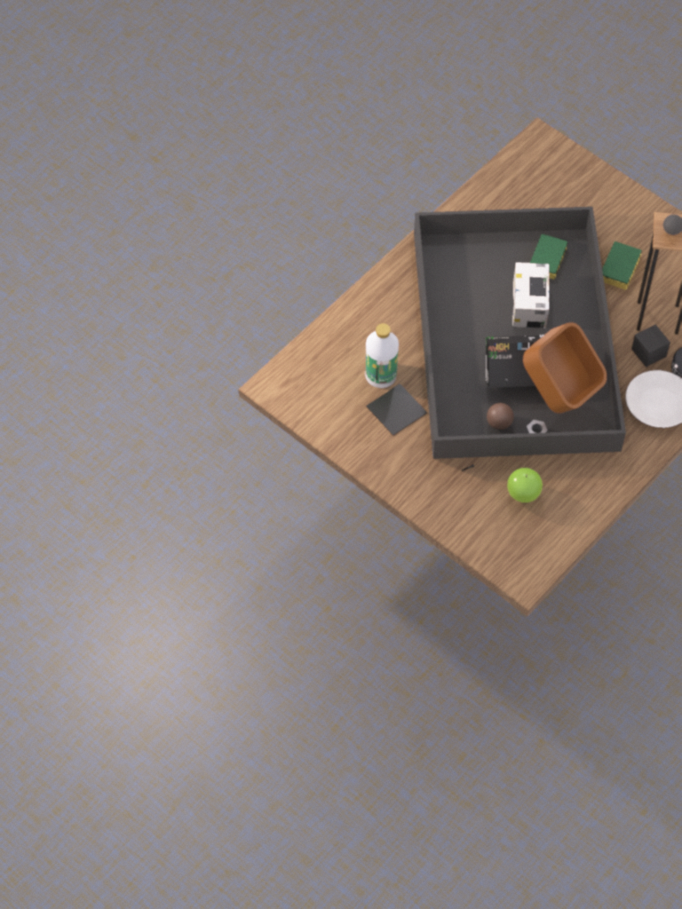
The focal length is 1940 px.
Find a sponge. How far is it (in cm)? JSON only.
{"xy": [550, 253], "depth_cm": 435.0}
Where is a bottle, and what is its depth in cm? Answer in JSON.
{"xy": [382, 357], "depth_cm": 409.4}
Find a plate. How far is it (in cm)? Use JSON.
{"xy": [656, 399], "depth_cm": 417.9}
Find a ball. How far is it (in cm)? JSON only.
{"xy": [672, 225], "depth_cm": 399.3}
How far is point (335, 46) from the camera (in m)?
5.57
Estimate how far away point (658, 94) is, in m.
5.49
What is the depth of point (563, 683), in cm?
454.1
